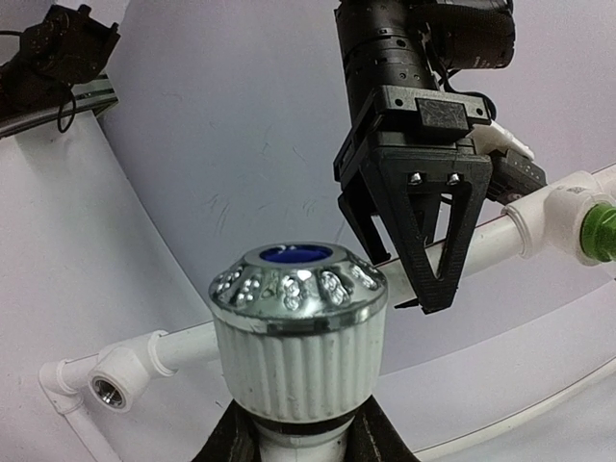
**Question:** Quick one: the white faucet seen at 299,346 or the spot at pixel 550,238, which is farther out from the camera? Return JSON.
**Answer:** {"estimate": "spot at pixel 550,238"}

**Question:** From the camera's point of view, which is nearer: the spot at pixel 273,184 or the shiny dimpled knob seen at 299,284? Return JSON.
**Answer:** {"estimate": "shiny dimpled knob seen at 299,284"}

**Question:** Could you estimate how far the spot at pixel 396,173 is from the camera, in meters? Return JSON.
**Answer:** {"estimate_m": 0.146}

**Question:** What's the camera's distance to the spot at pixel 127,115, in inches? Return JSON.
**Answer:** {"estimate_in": 18.6}

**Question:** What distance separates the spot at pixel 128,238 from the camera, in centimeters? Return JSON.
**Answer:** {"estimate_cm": 45.5}

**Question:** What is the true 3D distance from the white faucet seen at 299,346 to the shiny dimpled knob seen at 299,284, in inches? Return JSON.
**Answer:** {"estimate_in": 0.5}

